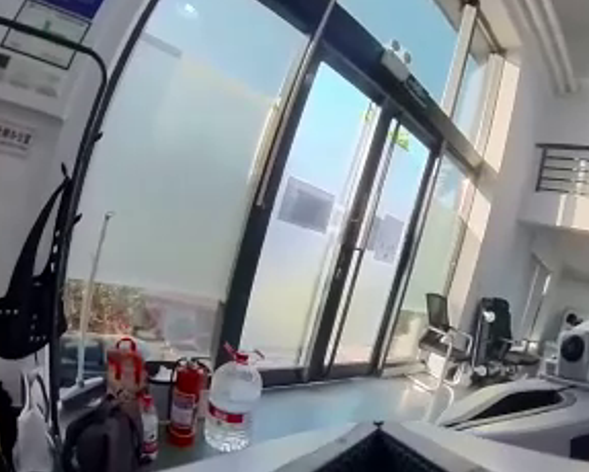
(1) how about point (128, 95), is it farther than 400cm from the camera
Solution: No
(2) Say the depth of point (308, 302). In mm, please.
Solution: 2366mm
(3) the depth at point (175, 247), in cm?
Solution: 181.1cm
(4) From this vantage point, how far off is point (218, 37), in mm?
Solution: 1779mm
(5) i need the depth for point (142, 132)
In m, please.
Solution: 1.641m
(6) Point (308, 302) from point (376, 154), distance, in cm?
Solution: 133.0cm
